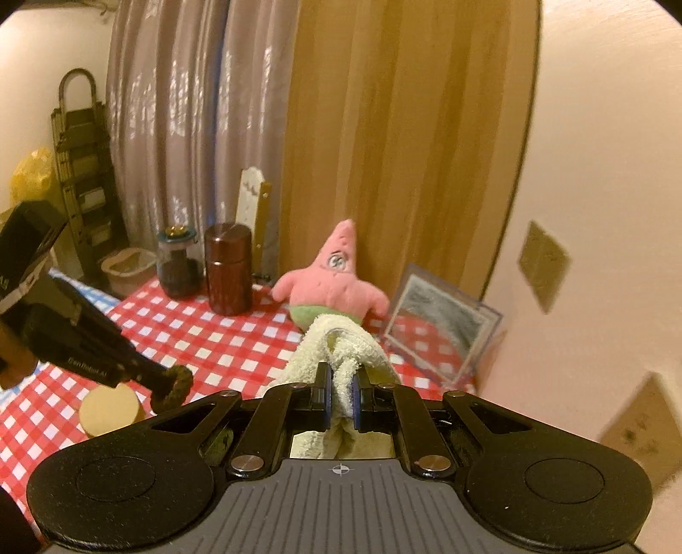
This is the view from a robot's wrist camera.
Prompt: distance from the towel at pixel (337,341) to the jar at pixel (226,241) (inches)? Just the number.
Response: 22

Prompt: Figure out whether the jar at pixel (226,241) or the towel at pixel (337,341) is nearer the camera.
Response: towel

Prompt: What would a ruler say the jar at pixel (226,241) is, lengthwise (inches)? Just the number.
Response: 8

